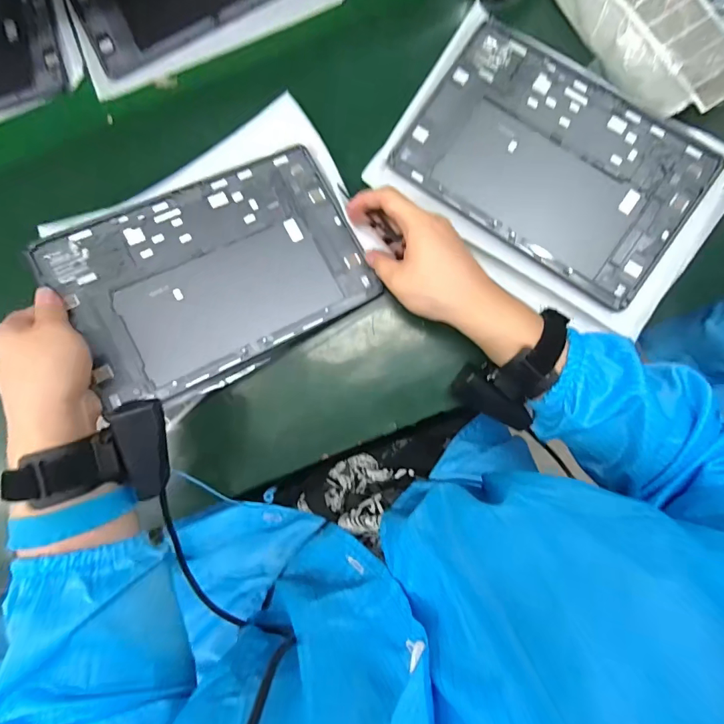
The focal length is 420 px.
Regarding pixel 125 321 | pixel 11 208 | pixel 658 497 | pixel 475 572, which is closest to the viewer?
pixel 475 572

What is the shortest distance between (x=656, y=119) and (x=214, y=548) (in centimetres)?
62.3

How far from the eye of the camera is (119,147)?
447 millimetres

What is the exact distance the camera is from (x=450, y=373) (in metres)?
0.389

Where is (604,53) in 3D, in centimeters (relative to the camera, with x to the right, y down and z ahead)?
(22.4, -28.5, 37.0)

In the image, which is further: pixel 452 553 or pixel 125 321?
pixel 125 321

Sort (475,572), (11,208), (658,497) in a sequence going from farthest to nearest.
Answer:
1. (11,208)
2. (658,497)
3. (475,572)

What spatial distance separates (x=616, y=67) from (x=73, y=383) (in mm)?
522

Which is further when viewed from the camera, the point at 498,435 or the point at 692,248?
the point at 498,435

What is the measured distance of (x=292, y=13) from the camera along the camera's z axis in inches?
16.80

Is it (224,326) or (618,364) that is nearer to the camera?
(618,364)

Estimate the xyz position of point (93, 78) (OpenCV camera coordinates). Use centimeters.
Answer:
(-27.6, -29.3, 43.4)

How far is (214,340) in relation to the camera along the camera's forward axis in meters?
0.371

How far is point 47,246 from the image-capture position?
361 mm

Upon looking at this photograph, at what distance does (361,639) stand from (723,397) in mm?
695

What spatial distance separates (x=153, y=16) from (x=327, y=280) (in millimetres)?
345

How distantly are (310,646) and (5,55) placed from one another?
2.077 ft

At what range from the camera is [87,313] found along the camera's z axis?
359 mm

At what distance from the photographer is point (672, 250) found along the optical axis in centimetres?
36.8

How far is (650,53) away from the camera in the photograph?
0.351 metres

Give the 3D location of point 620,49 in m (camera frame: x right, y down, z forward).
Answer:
(0.230, -0.279, 0.357)

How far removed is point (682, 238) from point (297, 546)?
1.533ft

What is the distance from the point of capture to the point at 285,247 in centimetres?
39.3
